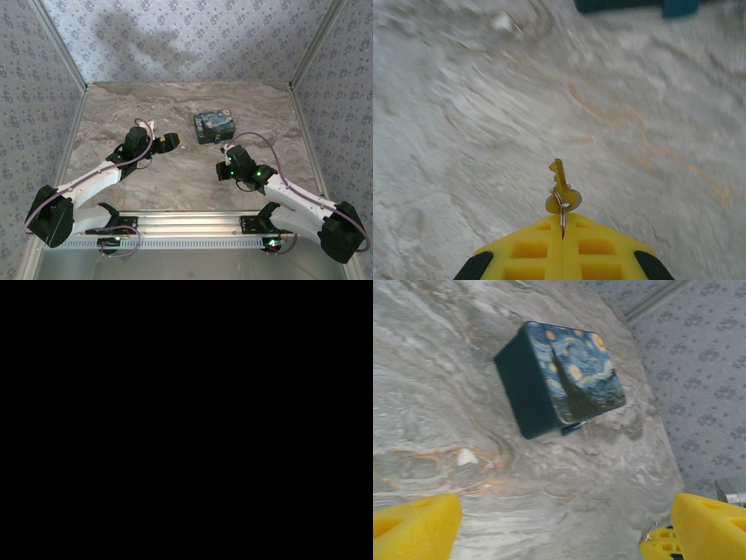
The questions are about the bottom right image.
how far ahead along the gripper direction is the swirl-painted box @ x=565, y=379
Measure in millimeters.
201 mm
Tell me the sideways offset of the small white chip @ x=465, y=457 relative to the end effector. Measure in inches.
left: 4.1 in
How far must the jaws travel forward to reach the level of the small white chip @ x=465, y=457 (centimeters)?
12.8 cm
